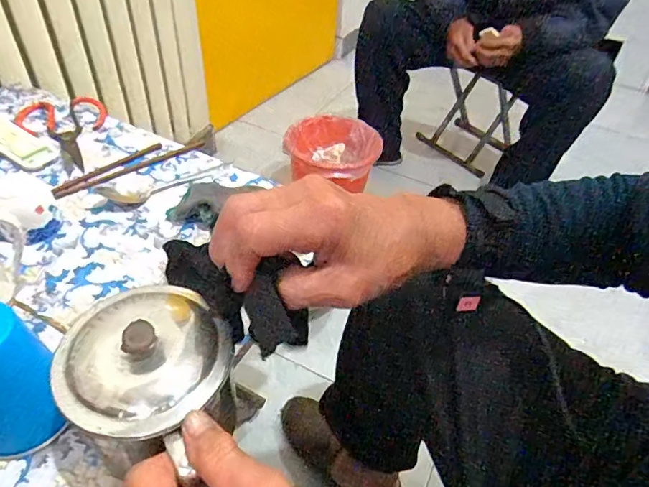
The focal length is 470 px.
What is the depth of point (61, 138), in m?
0.65
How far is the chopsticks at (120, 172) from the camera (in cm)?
61.6
